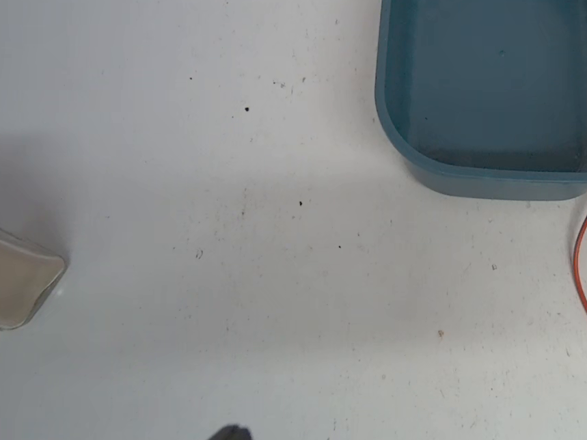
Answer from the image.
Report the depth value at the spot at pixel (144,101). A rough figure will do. The spot at pixel (144,101) has a depth from the camera of 38 cm.
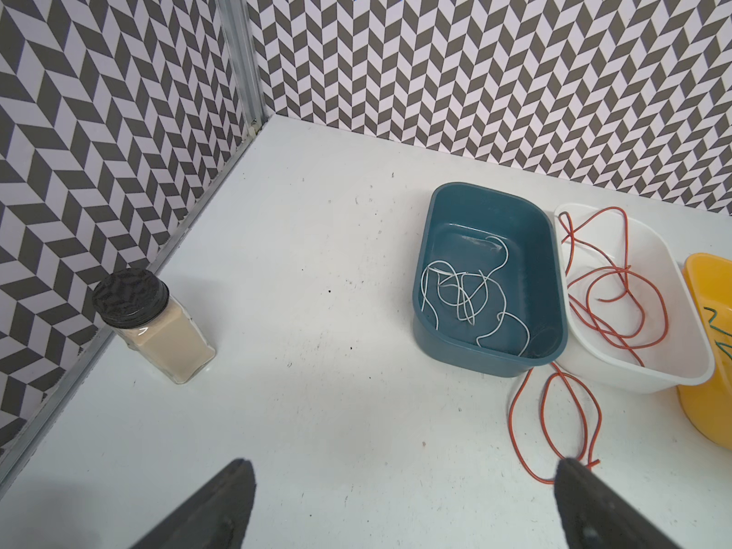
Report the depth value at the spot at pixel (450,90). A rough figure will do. The spot at pixel (450,90) has a depth from the camera of 57 cm.
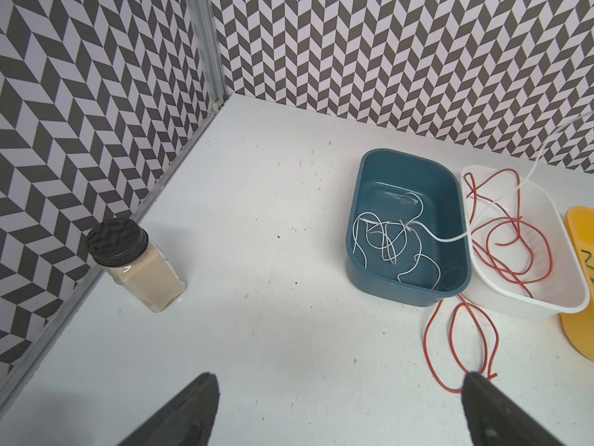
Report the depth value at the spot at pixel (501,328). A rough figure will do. The spot at pixel (501,328) has a depth from the camera of 31 cm.
